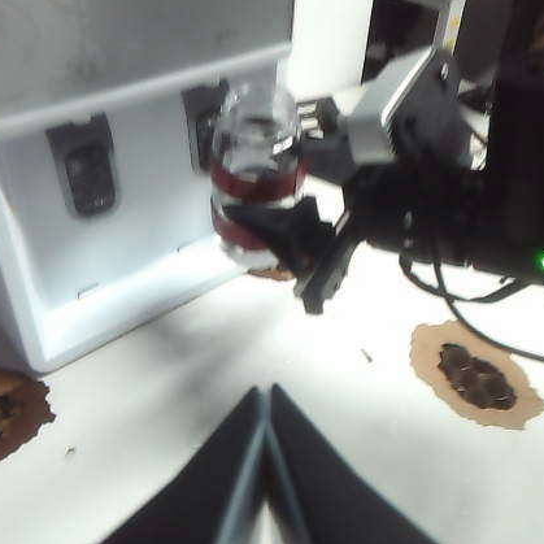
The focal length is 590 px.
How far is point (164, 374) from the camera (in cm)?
48.8
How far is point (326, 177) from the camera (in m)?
0.38
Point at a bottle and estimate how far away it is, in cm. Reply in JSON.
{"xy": [256, 147], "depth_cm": 35.5}
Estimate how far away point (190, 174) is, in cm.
52.4
